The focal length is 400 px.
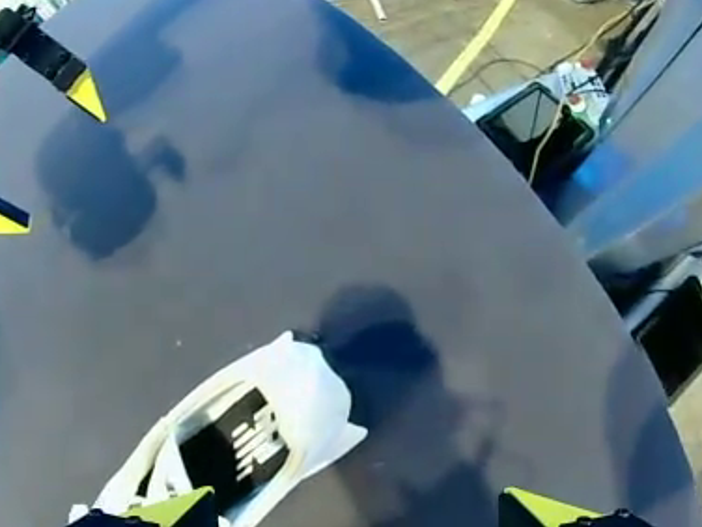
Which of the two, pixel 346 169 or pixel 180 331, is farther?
pixel 346 169

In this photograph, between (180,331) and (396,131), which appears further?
(396,131)

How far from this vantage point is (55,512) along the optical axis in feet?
0.822

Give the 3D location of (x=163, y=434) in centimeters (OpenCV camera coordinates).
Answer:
(-10.5, 8.9, 18.4)

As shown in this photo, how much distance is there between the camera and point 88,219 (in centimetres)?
33.0

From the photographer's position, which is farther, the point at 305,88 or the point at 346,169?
the point at 305,88

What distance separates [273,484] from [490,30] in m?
1.709

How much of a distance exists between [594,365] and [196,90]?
443 mm

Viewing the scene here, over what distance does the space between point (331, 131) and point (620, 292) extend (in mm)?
778

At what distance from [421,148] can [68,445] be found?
0.413 meters

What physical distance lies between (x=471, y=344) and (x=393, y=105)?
21.6cm

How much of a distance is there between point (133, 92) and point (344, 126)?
256mm

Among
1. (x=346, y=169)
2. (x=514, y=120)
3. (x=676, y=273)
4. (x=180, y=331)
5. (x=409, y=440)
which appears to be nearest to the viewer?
(x=409, y=440)

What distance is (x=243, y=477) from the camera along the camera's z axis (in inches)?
8.64

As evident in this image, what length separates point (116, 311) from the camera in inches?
11.82

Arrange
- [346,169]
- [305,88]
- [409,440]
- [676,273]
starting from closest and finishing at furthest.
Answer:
[409,440] → [346,169] → [305,88] → [676,273]

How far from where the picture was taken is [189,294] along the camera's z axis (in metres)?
0.298

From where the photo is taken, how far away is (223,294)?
29.6cm

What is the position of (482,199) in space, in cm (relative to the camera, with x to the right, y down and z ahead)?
(10.4, -5.5, 30.3)

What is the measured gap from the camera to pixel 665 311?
0.685 m

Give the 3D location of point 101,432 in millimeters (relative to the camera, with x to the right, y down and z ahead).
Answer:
(-221, 135, 271)

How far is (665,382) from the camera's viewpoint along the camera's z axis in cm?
64.4

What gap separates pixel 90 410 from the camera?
0.278 m
